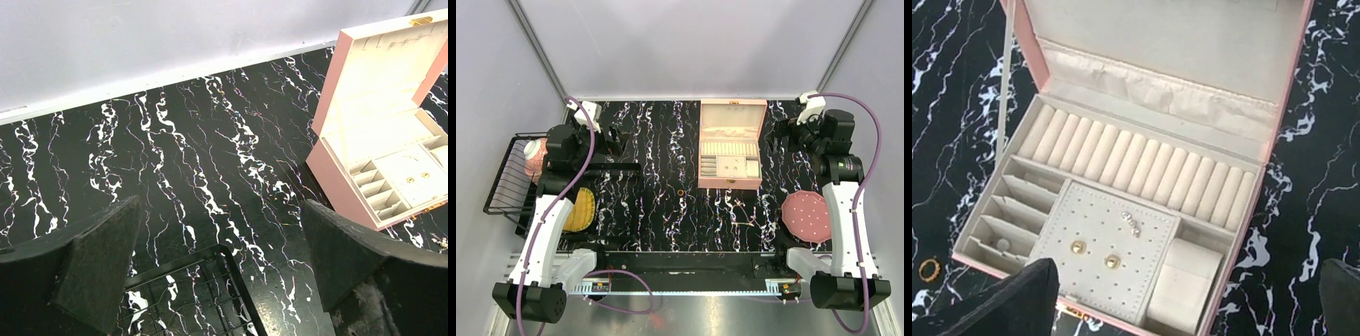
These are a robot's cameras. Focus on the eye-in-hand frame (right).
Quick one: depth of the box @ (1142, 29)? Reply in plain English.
The depth is 0.357 metres.
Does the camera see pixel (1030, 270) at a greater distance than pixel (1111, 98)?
No.
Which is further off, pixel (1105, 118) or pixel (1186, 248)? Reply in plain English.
It's pixel (1105, 118).
